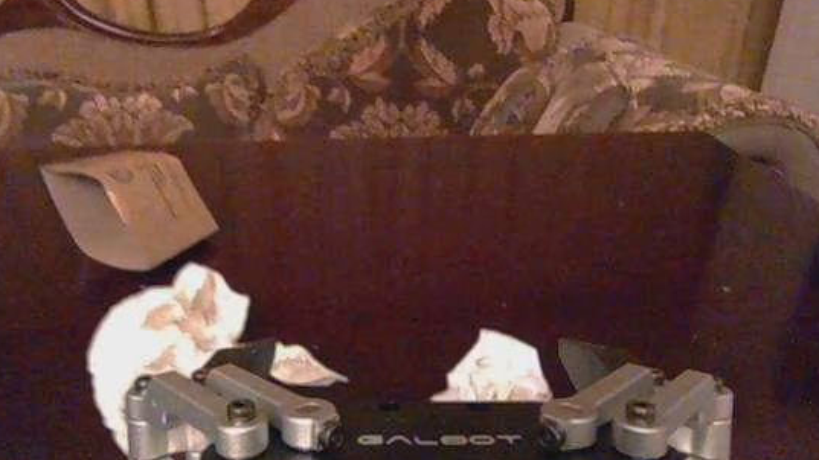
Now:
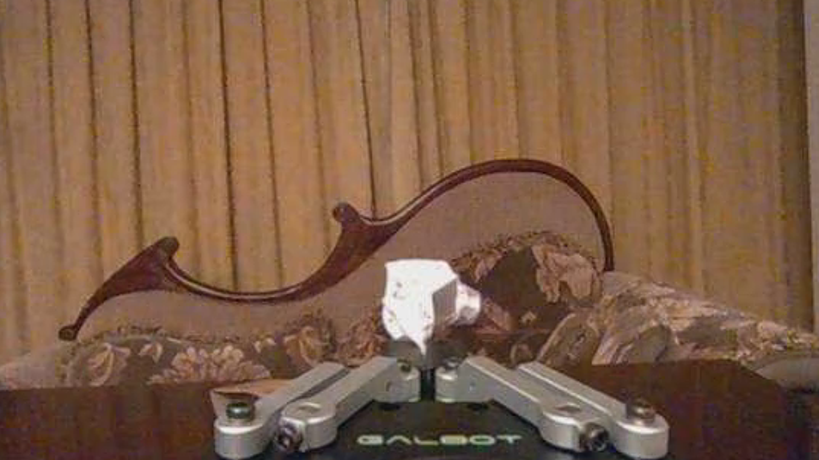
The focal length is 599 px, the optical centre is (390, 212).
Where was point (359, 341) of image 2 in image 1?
[289, 92]
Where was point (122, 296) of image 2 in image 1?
[12, 34]
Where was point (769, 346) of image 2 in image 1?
[731, 112]
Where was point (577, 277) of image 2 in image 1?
[532, 27]
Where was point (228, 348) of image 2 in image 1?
[142, 96]
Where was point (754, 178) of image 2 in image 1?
out of view
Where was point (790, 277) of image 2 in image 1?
[748, 35]
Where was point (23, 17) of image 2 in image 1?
out of view
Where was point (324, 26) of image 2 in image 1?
out of view
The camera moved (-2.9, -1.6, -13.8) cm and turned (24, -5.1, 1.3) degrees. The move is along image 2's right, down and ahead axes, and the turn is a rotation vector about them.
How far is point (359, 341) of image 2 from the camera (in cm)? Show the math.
Match in image 1: (289, 92)
Lens distortion: small
Corrected for the turn = (289, 92) rotated by (-24, 5.1, -1.3) degrees = (344, 348)
Parallax in x = 344 - 359 = -15 px
Pixels from centre = 344 - 390 = -46 px
Depth = (focal length × move right - pixels from centre × move ahead) / parallax = (599 × (-2.9) - (-46) × (-13.8)) / (-15) = (-1737.1 - 634.8) / (-15) = -2371.9 / (-15) = 158.1 cm
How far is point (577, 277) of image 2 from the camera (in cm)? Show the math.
Match in image 1: (532, 27)
Lens distortion: small
Corrected for the turn = (532, 27) rotated by (-24, 5.1, -1.3) degrees = (582, 279)
Parallax in x = 582 - 577 = 5 px, too small to triangulate
Depth ≈ 155.1 cm
